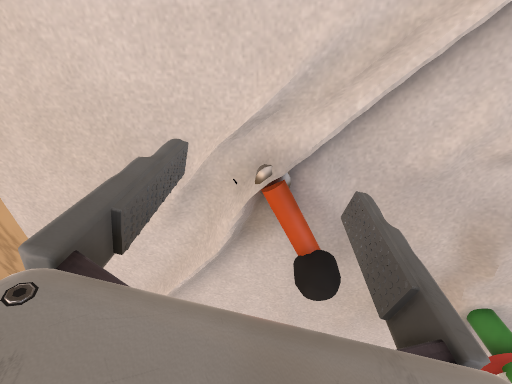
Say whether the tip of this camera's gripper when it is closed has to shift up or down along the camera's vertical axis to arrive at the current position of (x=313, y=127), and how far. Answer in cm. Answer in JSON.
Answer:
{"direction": "up", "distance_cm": 3.7}

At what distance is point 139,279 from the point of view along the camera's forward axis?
0.292 metres

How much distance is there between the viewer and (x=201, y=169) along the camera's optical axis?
196 mm

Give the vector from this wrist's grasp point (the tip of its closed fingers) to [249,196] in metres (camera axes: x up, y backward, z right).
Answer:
(-0.010, -0.039, -0.014)

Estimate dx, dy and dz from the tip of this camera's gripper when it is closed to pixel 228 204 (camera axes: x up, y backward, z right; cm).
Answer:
(-1.7, -6.7, -3.3)

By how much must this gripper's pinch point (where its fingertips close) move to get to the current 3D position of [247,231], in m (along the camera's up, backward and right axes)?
(-0.046, -0.091, -0.017)

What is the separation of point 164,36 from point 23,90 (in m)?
0.126

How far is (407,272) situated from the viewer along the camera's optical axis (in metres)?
0.091

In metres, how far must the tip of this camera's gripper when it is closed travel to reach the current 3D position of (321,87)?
0.079

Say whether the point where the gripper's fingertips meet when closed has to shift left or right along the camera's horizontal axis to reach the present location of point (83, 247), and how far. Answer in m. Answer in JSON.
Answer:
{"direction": "left", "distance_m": 0.058}

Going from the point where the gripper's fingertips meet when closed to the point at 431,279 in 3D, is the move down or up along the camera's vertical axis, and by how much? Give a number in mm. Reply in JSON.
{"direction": "down", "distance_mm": 40}

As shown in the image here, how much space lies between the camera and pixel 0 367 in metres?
0.030

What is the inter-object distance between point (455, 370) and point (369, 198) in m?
0.099

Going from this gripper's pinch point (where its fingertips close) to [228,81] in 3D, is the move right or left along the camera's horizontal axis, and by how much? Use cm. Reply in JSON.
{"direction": "left", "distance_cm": 2.8}

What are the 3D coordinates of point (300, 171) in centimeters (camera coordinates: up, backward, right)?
(1.7, -19.0, 3.6)

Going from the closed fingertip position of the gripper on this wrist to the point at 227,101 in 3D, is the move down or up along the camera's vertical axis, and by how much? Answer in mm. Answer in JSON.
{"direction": "up", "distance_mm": 62}

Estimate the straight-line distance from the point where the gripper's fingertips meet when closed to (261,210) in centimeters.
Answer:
7.2

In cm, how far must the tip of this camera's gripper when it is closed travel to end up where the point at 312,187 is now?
6.4

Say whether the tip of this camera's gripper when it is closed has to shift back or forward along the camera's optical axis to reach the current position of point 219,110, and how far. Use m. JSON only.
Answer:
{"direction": "forward", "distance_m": 0.033}

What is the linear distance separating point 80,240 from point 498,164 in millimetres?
266
